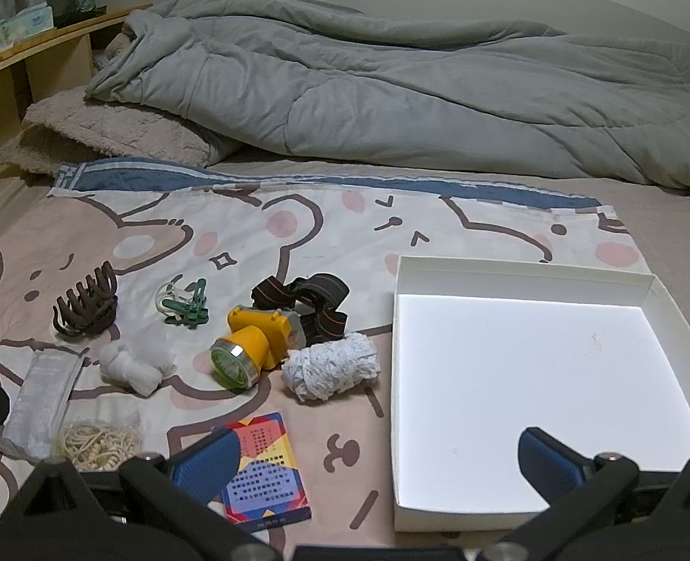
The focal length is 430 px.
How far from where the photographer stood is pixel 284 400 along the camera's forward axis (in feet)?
1.181

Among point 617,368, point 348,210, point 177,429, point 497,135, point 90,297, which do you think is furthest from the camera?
point 497,135

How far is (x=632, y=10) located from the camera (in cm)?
89.0

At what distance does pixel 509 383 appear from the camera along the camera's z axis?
0.364 metres

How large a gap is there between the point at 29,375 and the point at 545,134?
867 millimetres

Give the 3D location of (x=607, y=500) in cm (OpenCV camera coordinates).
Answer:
(4.7, 3.9, 6.0)

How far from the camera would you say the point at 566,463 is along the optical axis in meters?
0.088

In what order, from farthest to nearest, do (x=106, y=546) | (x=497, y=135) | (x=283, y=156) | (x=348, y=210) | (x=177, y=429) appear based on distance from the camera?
(x=283, y=156) > (x=497, y=135) > (x=348, y=210) > (x=177, y=429) > (x=106, y=546)

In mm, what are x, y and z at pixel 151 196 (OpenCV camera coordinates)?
(-312, -139, 639)

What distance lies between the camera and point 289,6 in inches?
33.77

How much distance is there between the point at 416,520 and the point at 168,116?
76.0 cm

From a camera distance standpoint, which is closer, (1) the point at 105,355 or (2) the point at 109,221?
(1) the point at 105,355

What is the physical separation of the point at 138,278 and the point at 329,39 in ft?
2.303

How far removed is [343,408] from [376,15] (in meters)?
1.116

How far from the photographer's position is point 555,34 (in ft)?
3.032

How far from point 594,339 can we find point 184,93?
739 mm

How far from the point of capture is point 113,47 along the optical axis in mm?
691

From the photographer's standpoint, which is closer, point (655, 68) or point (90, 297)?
point (90, 297)

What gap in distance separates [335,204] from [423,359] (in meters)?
0.270

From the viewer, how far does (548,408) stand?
34.0 cm

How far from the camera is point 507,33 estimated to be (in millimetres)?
922

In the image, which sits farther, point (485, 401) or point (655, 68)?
point (655, 68)

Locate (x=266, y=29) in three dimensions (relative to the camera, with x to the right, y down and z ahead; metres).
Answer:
(-0.178, -0.546, 0.815)
